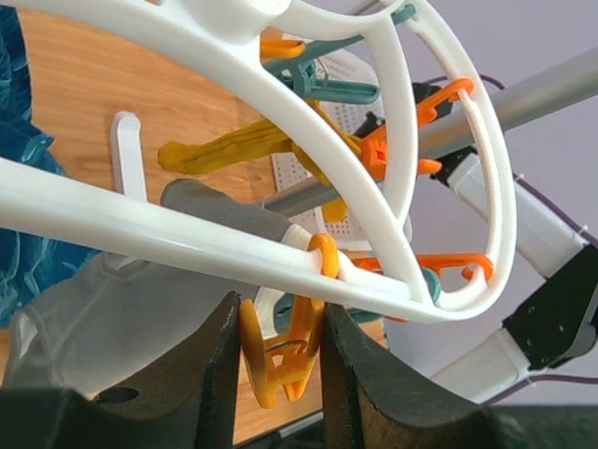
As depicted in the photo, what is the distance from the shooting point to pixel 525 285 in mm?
789

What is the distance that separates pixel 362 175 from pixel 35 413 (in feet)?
0.35

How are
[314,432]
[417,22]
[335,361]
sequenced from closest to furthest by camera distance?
[335,361], [417,22], [314,432]

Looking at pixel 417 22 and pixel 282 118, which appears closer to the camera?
pixel 282 118

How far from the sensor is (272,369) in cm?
13.6

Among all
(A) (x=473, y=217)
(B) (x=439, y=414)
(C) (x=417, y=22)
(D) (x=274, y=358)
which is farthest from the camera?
(A) (x=473, y=217)

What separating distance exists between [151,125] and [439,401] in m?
0.60

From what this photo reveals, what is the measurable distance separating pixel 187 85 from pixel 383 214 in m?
0.61

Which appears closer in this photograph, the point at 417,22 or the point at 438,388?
the point at 438,388

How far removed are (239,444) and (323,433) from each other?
5.68 inches

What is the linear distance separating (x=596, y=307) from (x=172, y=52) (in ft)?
1.69

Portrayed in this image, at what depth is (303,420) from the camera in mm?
683

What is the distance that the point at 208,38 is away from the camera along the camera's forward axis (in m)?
0.10

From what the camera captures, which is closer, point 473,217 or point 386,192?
point 386,192

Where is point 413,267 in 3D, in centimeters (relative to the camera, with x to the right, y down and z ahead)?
(3.3, 1.3, 13.8)

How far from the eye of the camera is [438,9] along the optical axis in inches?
35.47

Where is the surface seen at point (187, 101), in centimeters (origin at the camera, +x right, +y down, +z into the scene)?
(-15.9, -17.5, 67.7)

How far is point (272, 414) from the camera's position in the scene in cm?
64.3

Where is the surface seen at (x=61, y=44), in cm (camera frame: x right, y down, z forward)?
(-28.0, -21.2, 55.2)

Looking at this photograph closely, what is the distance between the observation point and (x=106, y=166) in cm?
55.2

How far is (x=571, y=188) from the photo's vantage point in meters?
0.75

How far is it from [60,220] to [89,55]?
58.0cm

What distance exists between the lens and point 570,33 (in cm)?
75.7
